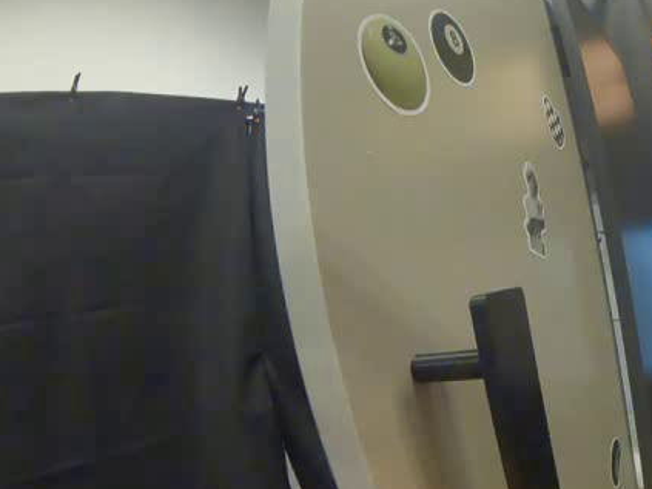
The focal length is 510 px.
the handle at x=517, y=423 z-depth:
10.1 centimetres.
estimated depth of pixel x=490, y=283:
17.7 centimetres.
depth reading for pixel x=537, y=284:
21.9 centimetres.
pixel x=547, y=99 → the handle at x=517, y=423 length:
29.5 centimetres.
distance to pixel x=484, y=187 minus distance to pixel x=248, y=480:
-75.6 centimetres.
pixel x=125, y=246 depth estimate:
95.8 centimetres.
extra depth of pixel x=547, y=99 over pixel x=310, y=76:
19.5 centimetres.
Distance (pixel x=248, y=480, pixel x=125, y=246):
58.9 centimetres.
